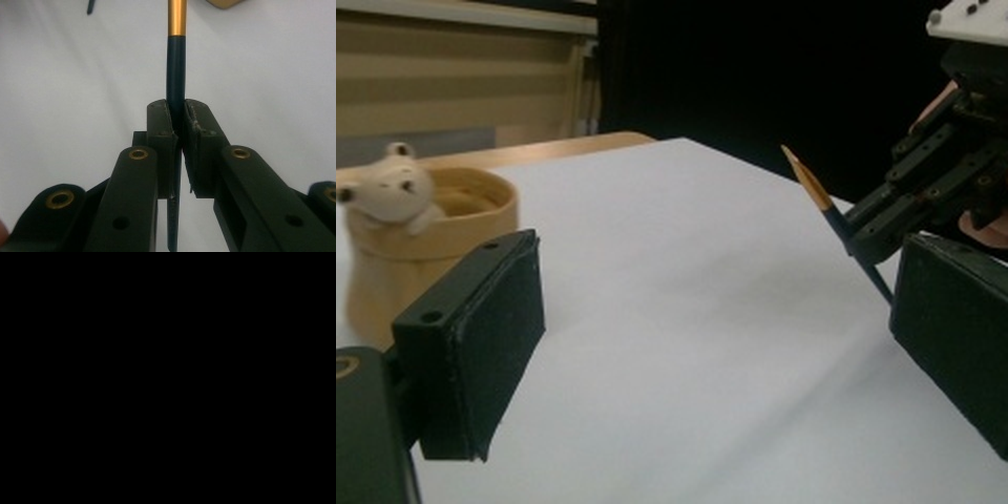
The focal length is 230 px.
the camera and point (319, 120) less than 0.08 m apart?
No
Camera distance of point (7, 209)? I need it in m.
About 0.163 m
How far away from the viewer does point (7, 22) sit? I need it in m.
About 0.239 m
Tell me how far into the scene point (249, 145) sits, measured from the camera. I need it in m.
About 0.185 m
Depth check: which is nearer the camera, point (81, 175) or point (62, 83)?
Point (81, 175)
